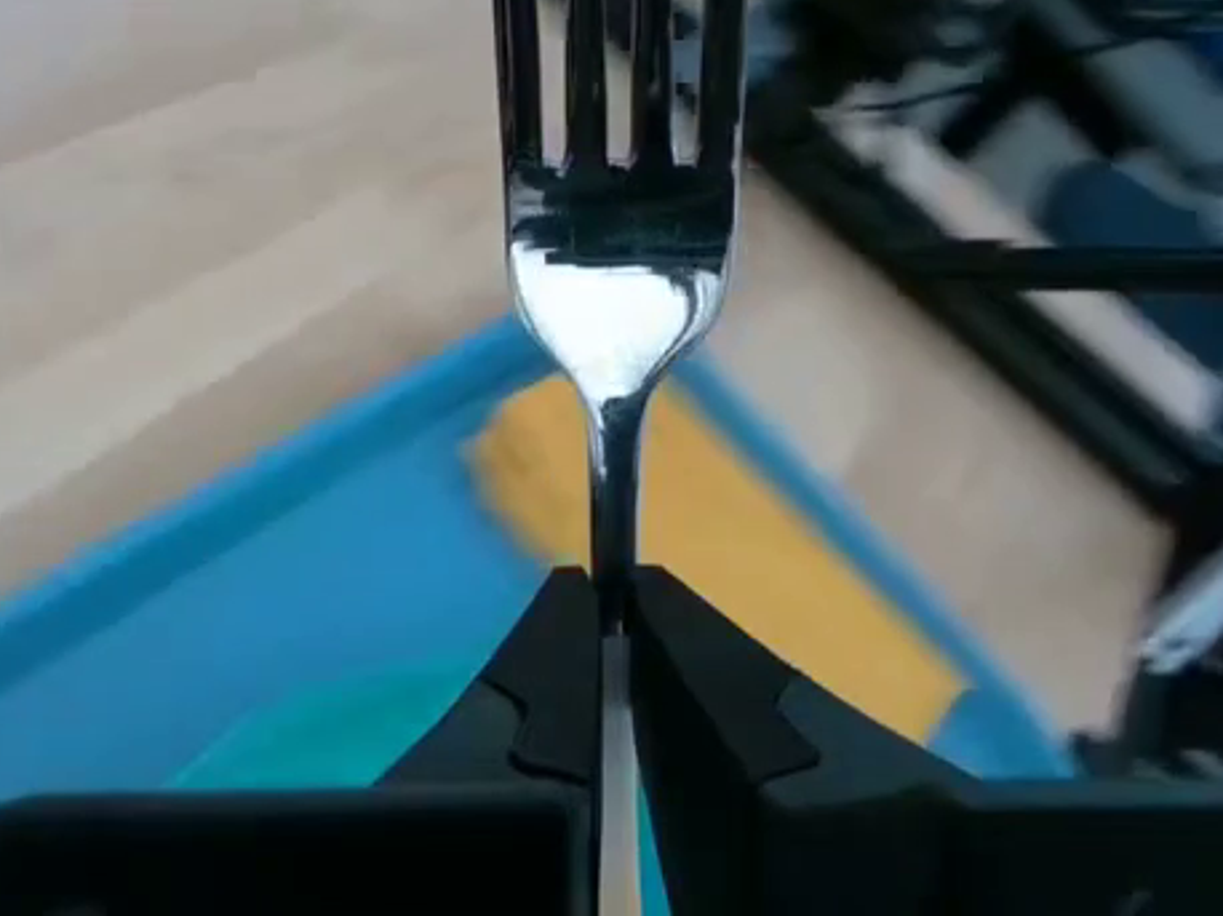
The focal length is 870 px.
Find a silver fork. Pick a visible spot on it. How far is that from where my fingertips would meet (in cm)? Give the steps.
Where the fingertips would meet: at (599, 596), depth ≈ 11.0 cm
Silver fork: at (623, 225), depth ≈ 9.4 cm
Ahead = object depth − fingertip depth = 9.4 − 11.0 = -1.6 cm
Right of the fingertips ≈ 0.1 cm
Down from the fingertips ≈ -4.3 cm
Straight-line distance = √(ahead² + right² + down²) = √((-1.6)² + 0.1² + (-4.3)²) = 4.6 cm
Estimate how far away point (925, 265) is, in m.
0.56
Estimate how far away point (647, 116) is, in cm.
9.2
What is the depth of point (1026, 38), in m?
0.77
